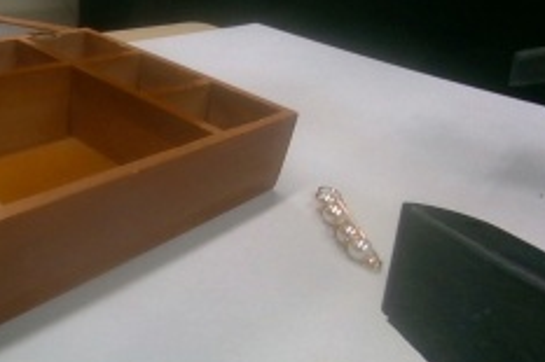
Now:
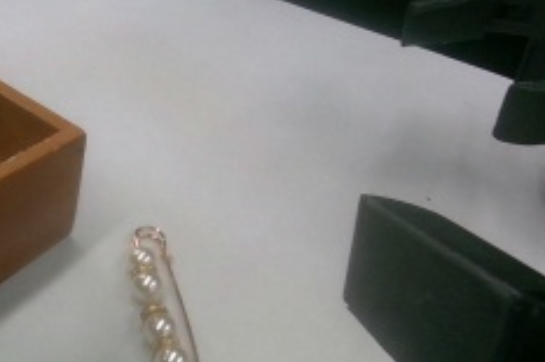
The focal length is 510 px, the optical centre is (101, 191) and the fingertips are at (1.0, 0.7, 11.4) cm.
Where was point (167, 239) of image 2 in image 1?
[341, 193]
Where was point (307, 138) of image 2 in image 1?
[434, 154]
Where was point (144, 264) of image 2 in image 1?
[330, 202]
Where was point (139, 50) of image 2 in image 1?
[291, 93]
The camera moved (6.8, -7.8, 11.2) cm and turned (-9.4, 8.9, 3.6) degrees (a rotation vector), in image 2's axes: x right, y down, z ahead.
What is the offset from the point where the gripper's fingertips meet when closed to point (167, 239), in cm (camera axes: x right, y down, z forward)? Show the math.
Same point in image 1: (341, 193)
Lens distortion: small
Corrected for the turn = (341, 193) rotated by (9.4, -8.9, -3.6) degrees = (250, 99)
Parallax in y = 99 - 239 = -140 px
Pixels from centre = 99 - 191 = -92 px
Depth = (focal length * move down - pixels from centre * move ahead) / parallax = (510 * (-7.8) - (-92) * 11.2) / (-140) = (-3978 - (-1030.4)) / (-140) = -2947.6 / (-140) = 21.1 cm
Right of the camera = (x - centre x) * depth / focal length = (167 - 101) * 21.1 / 510 = 2.7 cm
Down from the camera = (y - centre y) * depth / focal length = (239 - 191) * 21.1 / 510 = 2.0 cm
Offset = (right, down, depth) - fingertips = (2.7, 2.0, 21.1) - (1.0, 0.7, 11.4) = (1.7, 1.3, 9.7) cm
Between the fingers? no
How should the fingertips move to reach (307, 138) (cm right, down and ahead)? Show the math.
Same point in image 1: (434, 154)
Lens distortion: small
Corrected for the turn = (434, 154) rotated by (9.4, -8.9, -3.6) degrees = (333, 57)
Parallax in y = 57 - 138 = -81 px
Pixels from centre = 57 - 191 = -134 px
Depth = (focal length * move down - pixels from centre * move ahead) / parallax = (510 * (-7.8) - (-134) * 11.2) / (-81) = (-3978 - (-1500.8)) / (-81) = -2477.2 / (-81) = 30.6 cm
Right of the camera = (x - centre x) * depth / focal length = (307 - 101) * 30.6 / 510 = 12.4 cm
Down from the camera = (y - centre y) * depth / focal length = (138 - 191) * 30.6 / 510 = -3.2 cm
Offset = (right, down, depth) - fingertips = (12.4, -3.2, 30.6) - (1.0, 0.7, 11.4) = (11.4, -3.9, 19.2) cm
Between the fingers? no
